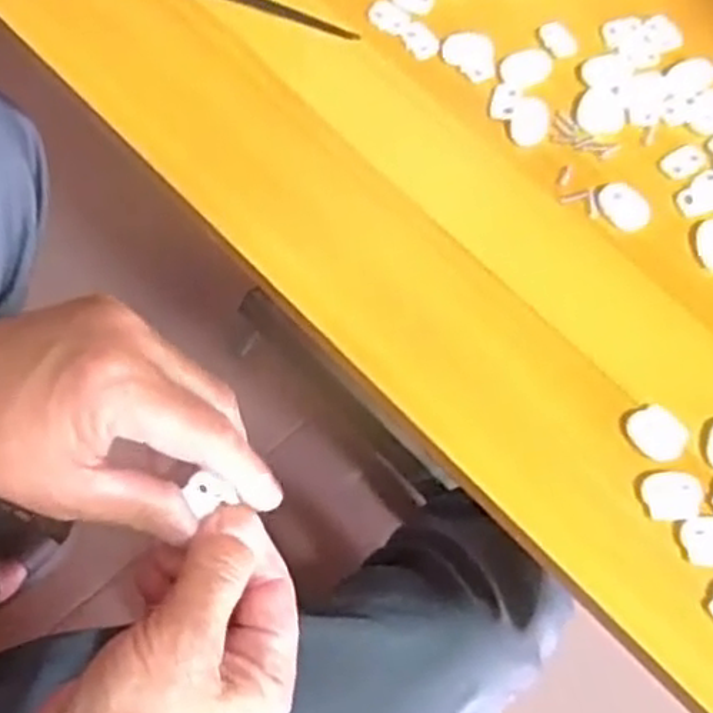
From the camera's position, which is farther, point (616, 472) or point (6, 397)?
point (616, 472)

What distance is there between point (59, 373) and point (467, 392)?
0.597 feet

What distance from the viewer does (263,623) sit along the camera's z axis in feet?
1.110

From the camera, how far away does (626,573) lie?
1.270 ft

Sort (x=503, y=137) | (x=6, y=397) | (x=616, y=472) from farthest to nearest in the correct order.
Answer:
1. (x=503, y=137)
2. (x=616, y=472)
3. (x=6, y=397)

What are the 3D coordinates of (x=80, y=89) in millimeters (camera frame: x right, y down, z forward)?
(-133, -127, 438)

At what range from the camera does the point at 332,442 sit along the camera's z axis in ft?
2.936

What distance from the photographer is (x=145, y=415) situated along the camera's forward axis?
0.309 metres

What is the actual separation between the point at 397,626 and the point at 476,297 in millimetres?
165

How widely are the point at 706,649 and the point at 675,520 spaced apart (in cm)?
5.1

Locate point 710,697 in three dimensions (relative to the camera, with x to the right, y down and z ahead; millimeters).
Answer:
(133, 132, 372)

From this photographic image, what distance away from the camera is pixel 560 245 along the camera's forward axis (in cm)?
44.0

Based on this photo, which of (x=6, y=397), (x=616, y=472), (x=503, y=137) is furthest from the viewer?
(x=503, y=137)

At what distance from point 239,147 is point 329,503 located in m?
0.516

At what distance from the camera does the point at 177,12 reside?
1.507 feet

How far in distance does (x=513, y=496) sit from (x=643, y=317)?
0.100 meters

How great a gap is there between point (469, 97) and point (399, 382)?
5.68 inches

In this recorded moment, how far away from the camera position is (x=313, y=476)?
89.5cm

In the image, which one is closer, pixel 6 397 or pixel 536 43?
pixel 6 397

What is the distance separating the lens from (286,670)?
33.6 cm

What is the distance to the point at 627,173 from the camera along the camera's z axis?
1.484 feet

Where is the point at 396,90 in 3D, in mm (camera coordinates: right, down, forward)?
(15, -123, 459)

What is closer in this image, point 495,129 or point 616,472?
point 616,472
